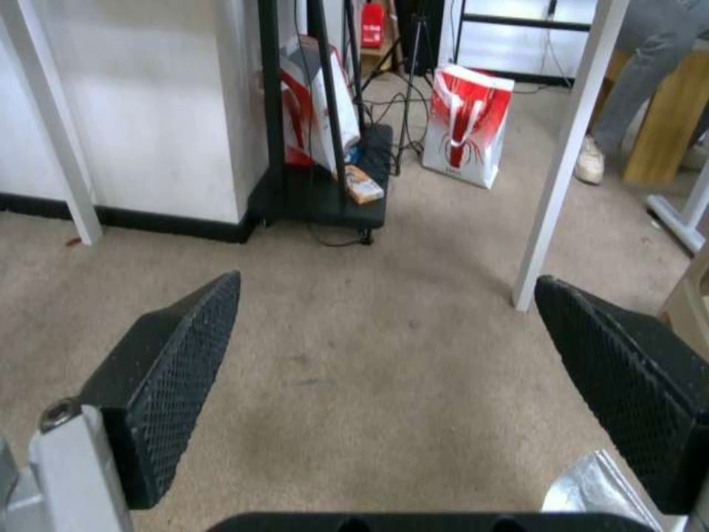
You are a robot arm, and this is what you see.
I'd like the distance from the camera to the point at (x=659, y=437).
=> About 3.0 in.
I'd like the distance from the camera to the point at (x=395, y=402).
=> About 28.8 in.
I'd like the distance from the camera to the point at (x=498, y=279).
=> About 40.6 in.
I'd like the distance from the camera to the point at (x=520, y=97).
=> About 94.8 in.
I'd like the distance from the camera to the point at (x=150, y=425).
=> About 2.8 in.
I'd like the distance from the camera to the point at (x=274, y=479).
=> About 24.0 in.
